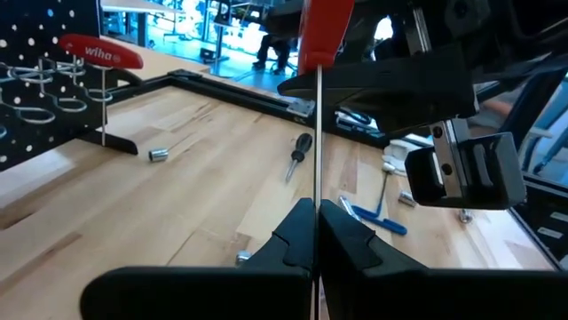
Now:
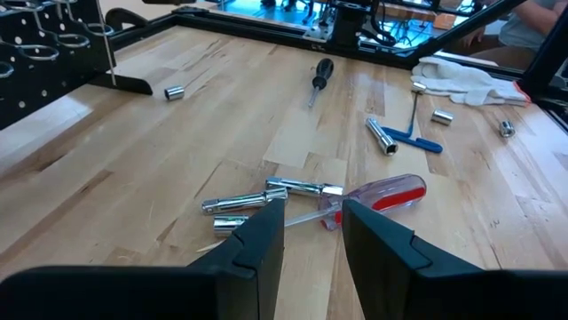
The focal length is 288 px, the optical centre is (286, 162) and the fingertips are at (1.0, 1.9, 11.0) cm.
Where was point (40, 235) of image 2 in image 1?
out of view
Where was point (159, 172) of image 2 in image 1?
[130, 238]
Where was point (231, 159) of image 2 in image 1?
[204, 229]
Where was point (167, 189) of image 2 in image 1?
[135, 258]
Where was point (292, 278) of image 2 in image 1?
out of view
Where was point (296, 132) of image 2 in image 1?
[271, 204]
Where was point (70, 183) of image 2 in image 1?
[34, 244]
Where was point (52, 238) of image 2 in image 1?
[6, 303]
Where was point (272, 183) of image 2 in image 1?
[243, 258]
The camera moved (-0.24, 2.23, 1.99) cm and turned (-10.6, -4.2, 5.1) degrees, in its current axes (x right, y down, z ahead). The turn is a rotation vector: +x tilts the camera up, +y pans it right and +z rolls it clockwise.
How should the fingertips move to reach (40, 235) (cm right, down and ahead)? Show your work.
Same point in image 1: out of view, so can't triangulate
Estimated depth ≈ 20.5 cm
Right of the camera ≈ -17.8 cm
Down from the camera ≈ 5.2 cm
From the fingertips = (right, down, depth) - fingertips = (-17.8, 5.2, 20.5) - (1.0, 1.9, 11.0) = (-18.8, 3.3, 9.5) cm
If I closed now, would that point be between the fingertips? no
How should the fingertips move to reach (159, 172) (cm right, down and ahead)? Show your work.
Same point in image 1: (130, 238)
Lens distortion: small, but the point shifts too little to triangulate reliably
Estimated depth ≈ 26.9 cm
Right of the camera = (x - centre x) · depth / focal length = (159 - 286) · 26.9 / 288 = -11.9 cm
Down from the camera = (y - centre y) · depth / focal length = (172 - 162) · 26.9 / 288 = 0.9 cm
From the fingertips = (right, down, depth) - fingertips = (-11.9, 0.9, 26.9) - (1.0, 1.9, 11.0) = (-12.9, -1.0, 15.9) cm
If I closed now, would that point be between the fingertips? no
